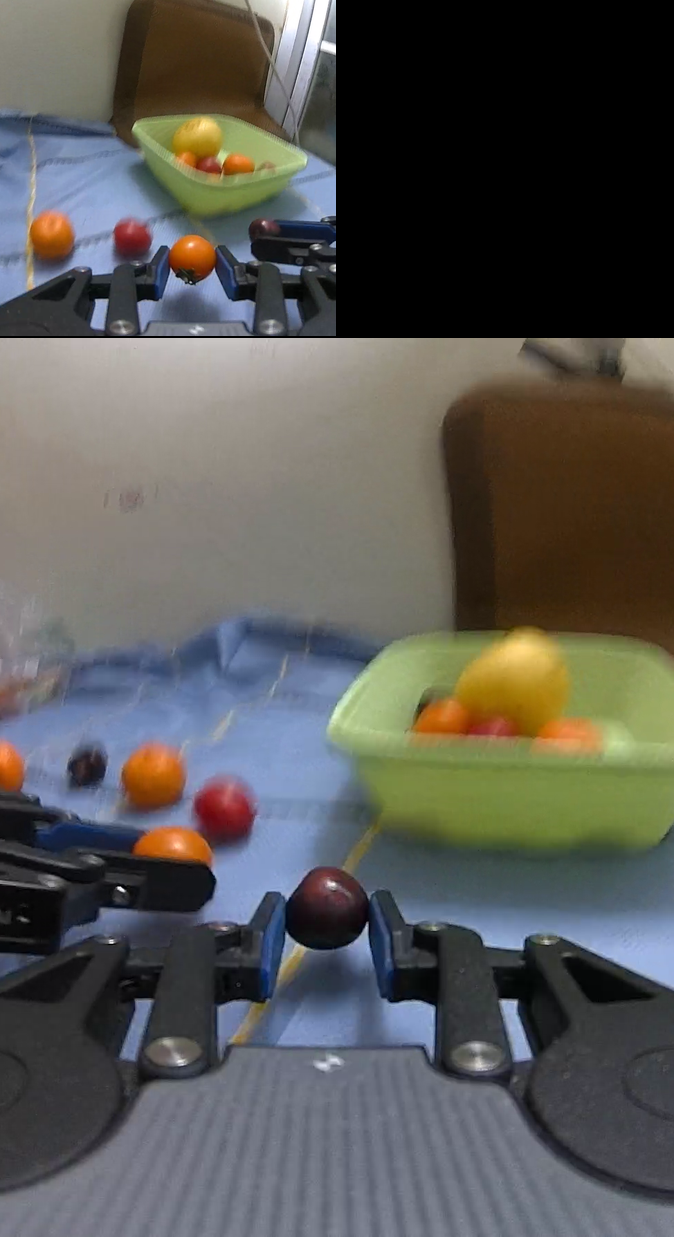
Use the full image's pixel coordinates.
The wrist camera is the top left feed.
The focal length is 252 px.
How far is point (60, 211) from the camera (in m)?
0.222
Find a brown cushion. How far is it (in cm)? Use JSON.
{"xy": [190, 62], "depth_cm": 43.8}
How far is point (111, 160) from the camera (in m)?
0.328
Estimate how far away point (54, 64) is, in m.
0.325
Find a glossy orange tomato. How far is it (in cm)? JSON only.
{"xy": [192, 259], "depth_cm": 13.3}
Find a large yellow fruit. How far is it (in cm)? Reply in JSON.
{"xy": [198, 135], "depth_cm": 29.4}
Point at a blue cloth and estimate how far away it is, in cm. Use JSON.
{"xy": [82, 181], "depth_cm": 27.2}
